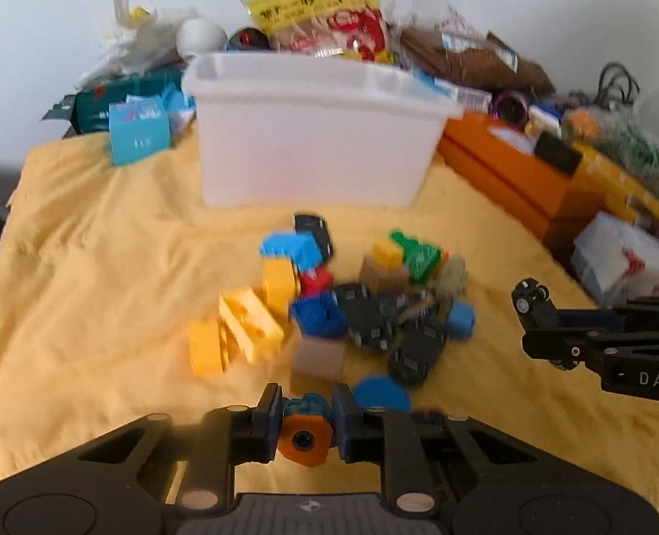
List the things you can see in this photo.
There is a white plastic bin, a pile of colorful blocks and small black toy cars, a blue disc, an orange box, various packages, and black robot grippers.

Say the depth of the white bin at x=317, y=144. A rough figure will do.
34 cm.

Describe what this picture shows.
A black gripper holds a small orange and teal object in front of a pile of toys and blocks, with a white plastic bin behind them and another gripper holding a small black toy car at the right.

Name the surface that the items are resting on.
A yellow-orange cloth

